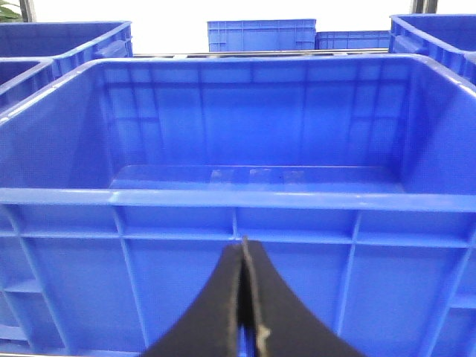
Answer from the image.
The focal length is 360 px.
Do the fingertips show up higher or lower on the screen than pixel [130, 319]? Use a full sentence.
The fingertips are higher in the image.
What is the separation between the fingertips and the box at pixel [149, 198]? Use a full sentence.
The Euclidean distance from the gripper fingertips to the box at pixel [149, 198] is 9.8 centimeters.
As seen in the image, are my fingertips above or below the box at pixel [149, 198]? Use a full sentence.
The fingertips appear below the box at pixel [149, 198] in the image.
